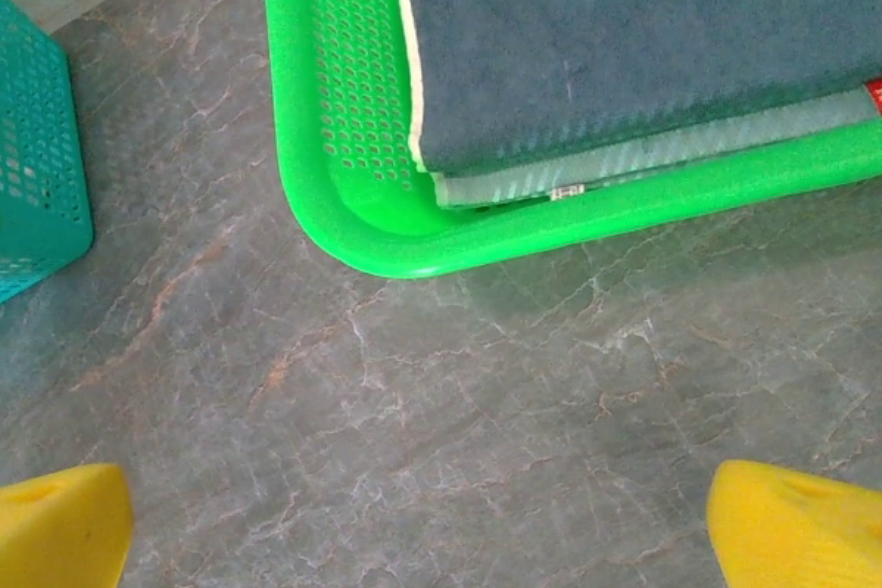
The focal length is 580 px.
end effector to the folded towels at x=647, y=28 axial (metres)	0.211
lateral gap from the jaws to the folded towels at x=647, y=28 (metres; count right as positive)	0.103
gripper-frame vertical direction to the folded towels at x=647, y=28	up
